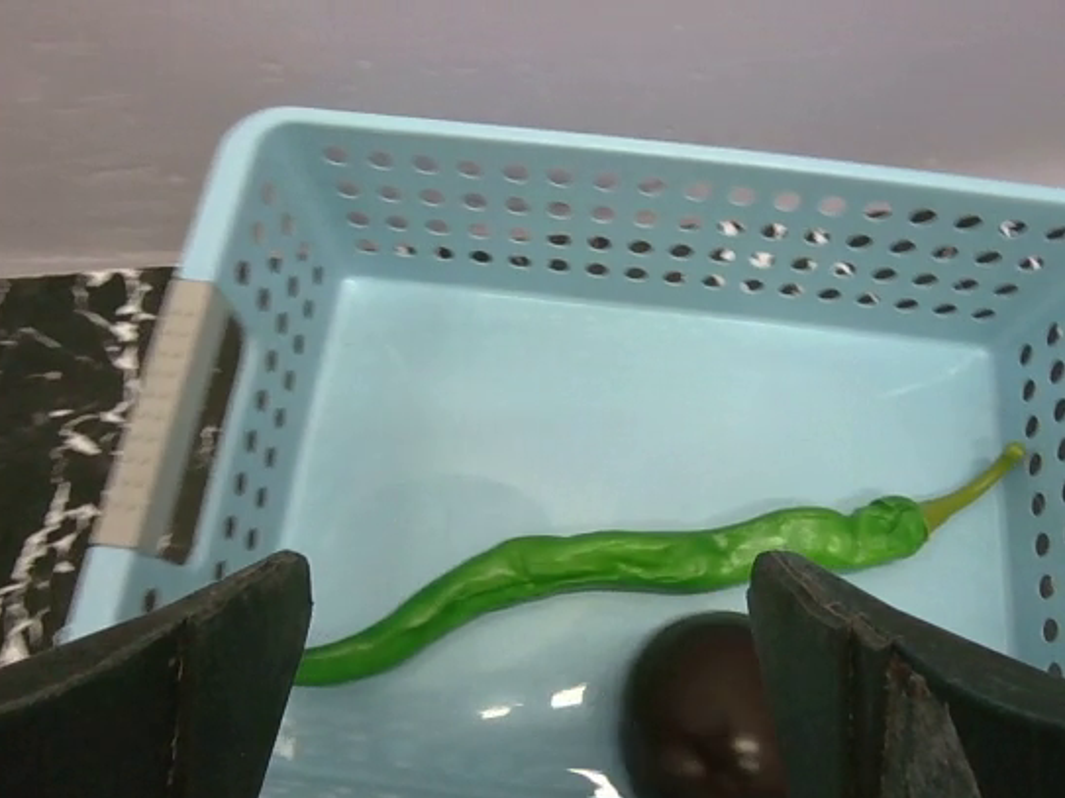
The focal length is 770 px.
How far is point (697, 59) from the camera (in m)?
0.263
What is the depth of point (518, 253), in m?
0.289
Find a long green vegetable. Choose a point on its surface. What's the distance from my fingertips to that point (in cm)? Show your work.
Where the fingertips would meet: pixel (530, 565), depth ≈ 14.9 cm
Long green vegetable: pixel (520, 569), depth ≈ 26.1 cm
Forward = object depth − fingertip depth = 26.1 − 14.9 = 11.2 cm
Right of the fingertips ≈ -0.9 cm
Down from the fingertips ≈ 1.4 cm
Straight-line distance = √(forward² + right² + down²) = √(11.2² + (-0.9)² + 1.4²) = 11.3 cm
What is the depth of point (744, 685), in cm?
22.4
